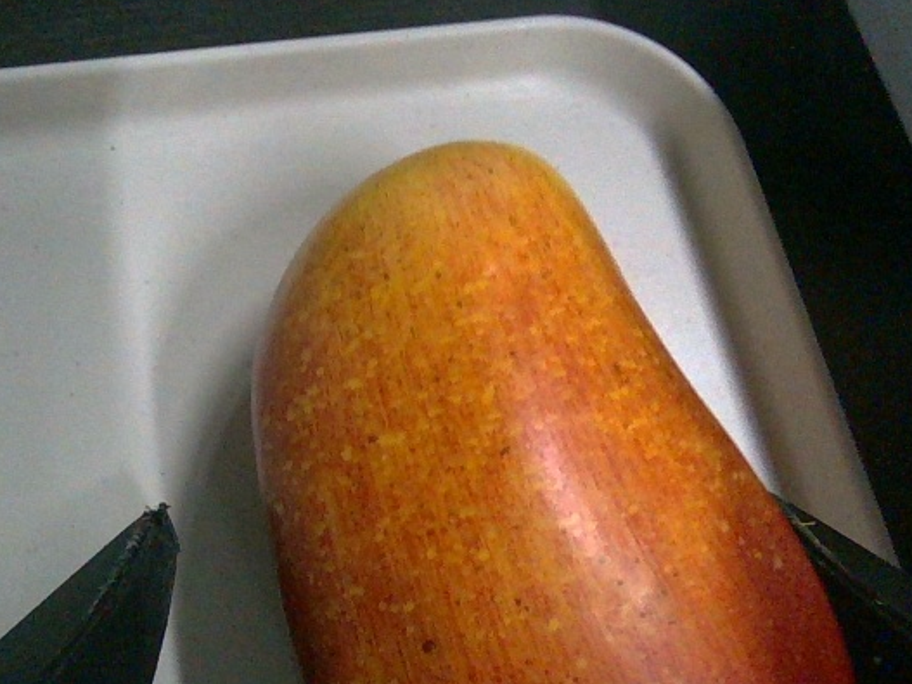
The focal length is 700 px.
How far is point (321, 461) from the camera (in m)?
0.072
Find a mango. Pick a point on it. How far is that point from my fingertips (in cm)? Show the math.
Where the fingertips would meet: at (460, 536), depth: about 10.0 cm
Mango: at (518, 504), depth: about 6.3 cm
Forward = object depth - fingertip depth = 6.3 - 10.0 = -3.7 cm
Right of the fingertips: about 0.2 cm
Down from the fingertips: about -1.1 cm
Total distance = sqrt(forward^2 + right^2 + down^2) = sqrt((-3.7)^2 + 0.2^2 + (-1.1)^2) = 3.9 cm
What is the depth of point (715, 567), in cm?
6.5
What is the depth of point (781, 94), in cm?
13.9
